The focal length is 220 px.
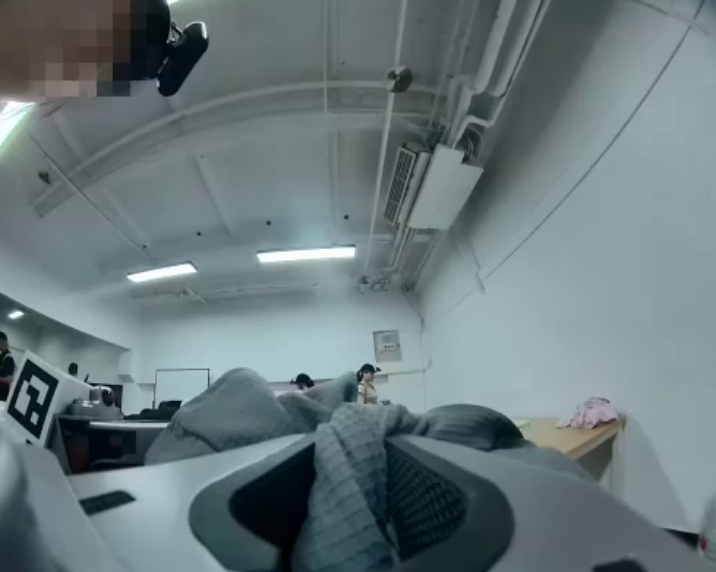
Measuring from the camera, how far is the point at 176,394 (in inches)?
114.66

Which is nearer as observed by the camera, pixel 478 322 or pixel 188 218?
pixel 478 322

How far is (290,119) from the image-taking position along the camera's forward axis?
6.248 ft

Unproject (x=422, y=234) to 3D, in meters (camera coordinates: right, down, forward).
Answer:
(0.941, -0.764, 3.225)

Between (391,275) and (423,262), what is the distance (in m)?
0.630

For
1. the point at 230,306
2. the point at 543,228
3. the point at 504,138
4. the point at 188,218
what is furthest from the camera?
the point at 230,306

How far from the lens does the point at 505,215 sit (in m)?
1.888

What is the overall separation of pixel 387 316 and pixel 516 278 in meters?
2.507

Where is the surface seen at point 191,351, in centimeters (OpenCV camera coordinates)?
(-313.7, 114.1, 340.9)

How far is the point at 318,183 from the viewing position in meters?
2.641

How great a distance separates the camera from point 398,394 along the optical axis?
11.294 ft

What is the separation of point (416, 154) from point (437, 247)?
5.718 ft

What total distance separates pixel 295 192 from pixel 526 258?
2.590 m

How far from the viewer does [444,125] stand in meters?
1.708

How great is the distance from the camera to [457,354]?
2741 millimetres

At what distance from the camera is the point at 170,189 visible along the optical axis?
223.5 cm

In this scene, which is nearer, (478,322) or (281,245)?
(478,322)

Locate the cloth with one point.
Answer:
(347, 509)
